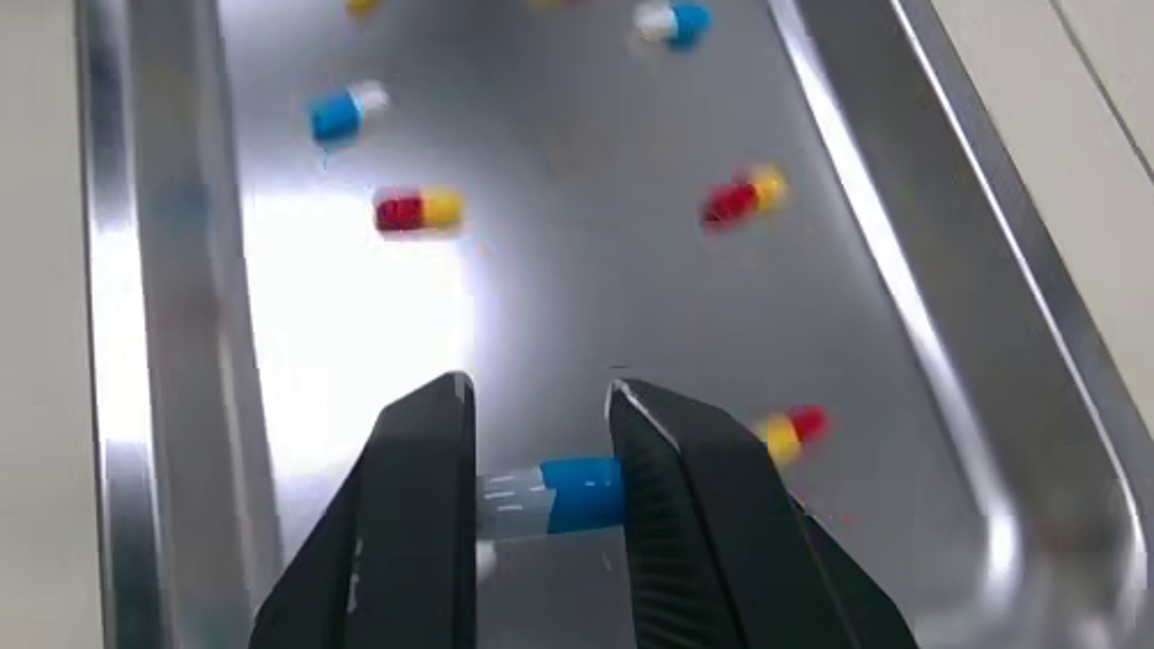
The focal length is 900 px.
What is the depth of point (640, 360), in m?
0.207
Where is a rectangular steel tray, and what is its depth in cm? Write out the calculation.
Position in the image: (987, 470)
Endpoints: (93, 315), (1065, 275)
Size in the image = √((1065 - 93)² + (315 - 275)²) = 973 px
Actual size ≈ 21.4 cm
Depth = focal length · actual size / size in the image = 900 · 21.4 / 973 = 19.8 cm
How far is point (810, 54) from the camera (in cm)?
25.2
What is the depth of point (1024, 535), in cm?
19.9
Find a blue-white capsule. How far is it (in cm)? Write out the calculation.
Position in the image: (665, 21)
Endpoints: (634, 22), (705, 27)
Size in the image = √((705 - 634)² + (27 - 22)²) = 71 px
Actual size ≈ 2.0 cm
Depth = focal length · actual size / size in the image = 900 · 2.0 / 71 = 25.4 cm
